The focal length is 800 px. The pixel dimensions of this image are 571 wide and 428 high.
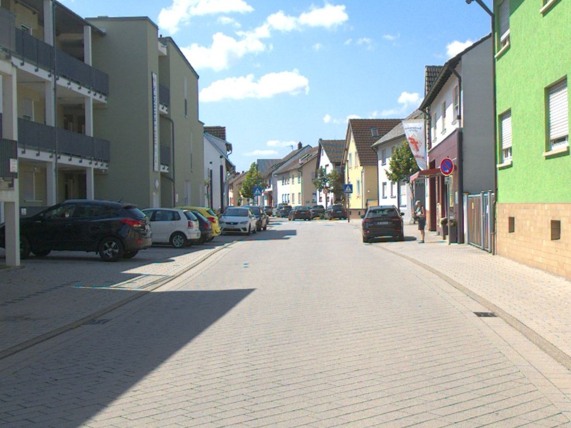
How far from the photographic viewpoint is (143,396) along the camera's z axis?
22.8 feet

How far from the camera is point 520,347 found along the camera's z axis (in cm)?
894

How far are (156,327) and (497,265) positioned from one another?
10.8m

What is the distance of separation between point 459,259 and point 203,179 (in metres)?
33.4

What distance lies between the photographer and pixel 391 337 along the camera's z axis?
962 cm

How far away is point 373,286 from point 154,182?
26.1 meters

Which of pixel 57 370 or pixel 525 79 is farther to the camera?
pixel 525 79

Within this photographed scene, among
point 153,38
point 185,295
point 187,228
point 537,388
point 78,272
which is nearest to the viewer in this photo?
point 537,388

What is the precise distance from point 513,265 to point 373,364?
39.3 ft

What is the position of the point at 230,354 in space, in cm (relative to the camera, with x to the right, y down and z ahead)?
(-59, 144, 873)

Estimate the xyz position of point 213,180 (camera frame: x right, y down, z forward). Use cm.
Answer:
(-581, -262, 6595)

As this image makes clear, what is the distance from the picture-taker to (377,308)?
40.5ft

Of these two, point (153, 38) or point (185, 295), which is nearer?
point (185, 295)

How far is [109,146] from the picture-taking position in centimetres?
3967

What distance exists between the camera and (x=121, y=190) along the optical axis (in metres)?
39.7

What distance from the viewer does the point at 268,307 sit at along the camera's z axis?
12780 millimetres

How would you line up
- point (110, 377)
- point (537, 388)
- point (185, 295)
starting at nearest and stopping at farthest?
point (537, 388) → point (110, 377) → point (185, 295)

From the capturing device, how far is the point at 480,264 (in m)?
19.7

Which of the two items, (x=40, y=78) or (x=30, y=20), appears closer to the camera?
(x=40, y=78)

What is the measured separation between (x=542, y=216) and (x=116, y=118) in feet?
88.3

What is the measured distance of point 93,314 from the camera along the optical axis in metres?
12.8

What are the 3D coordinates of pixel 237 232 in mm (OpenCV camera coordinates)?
(-2567, 935, 43276)

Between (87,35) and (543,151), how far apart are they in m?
25.8
